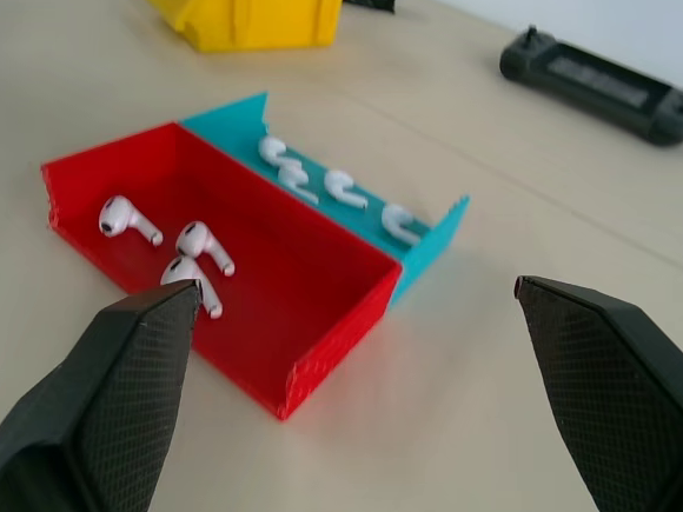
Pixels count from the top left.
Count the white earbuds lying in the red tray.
There are three white earbuds in the red tray.
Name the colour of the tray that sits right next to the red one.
The tray right next to the red one is teal blue.
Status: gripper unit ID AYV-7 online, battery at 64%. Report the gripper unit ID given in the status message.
AYV-7
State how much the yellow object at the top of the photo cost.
Can't tell its cost from the photo.
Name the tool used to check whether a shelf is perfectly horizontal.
A spirit level.
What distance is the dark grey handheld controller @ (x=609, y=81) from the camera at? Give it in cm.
About 52.4 centimeters from the camera.
